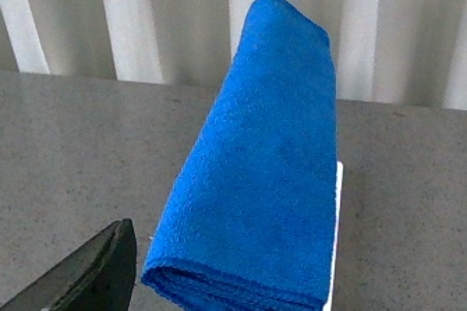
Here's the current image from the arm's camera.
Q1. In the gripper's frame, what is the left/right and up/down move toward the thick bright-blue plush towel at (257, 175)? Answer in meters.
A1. 0.038 m left, 0.125 m down

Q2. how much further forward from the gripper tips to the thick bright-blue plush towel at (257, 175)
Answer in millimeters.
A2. approx. 201 mm

